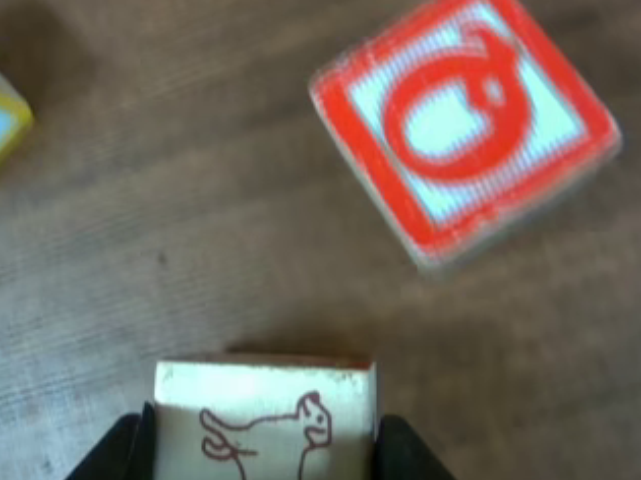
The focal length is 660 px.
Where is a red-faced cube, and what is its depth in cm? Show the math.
Location: (462, 112)
Opposite edges: (364, 184), (558, 53)
Size in pixels = √((558 - 364)² + (184 - 53)²) = 234 px
Physical size ≈ 3.1 cm
Distance = focal length · physical size / size in pixels = 660 · 3.1 / 234 = 8.7 cm
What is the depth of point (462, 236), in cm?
8.6
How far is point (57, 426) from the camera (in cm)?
12.6
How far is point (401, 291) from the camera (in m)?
0.115
